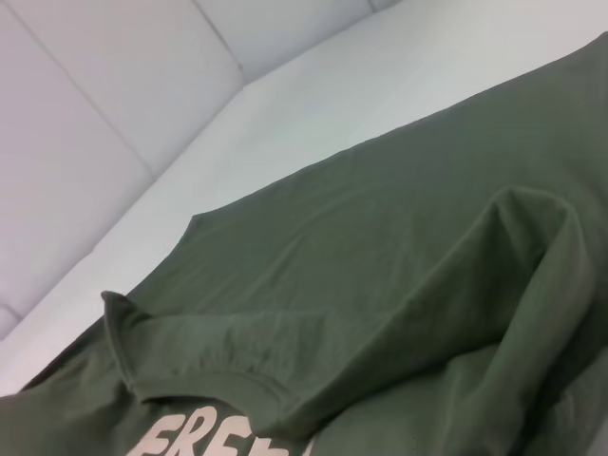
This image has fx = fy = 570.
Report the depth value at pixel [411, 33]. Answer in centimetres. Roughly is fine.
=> 87 centimetres
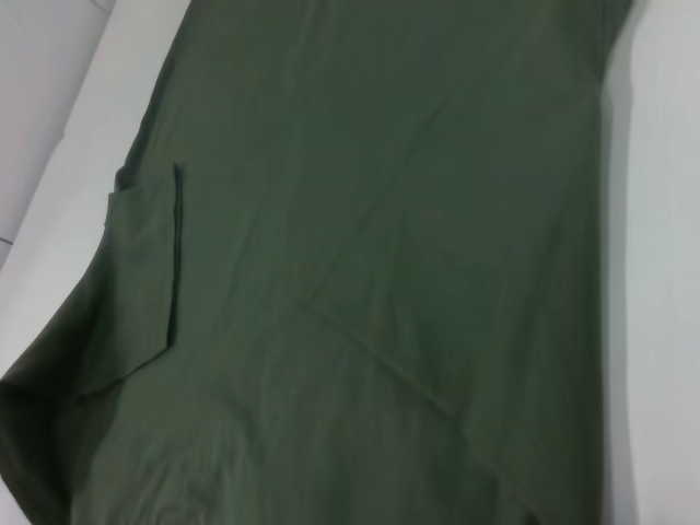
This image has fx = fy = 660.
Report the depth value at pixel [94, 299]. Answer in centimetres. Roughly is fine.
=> 57 centimetres
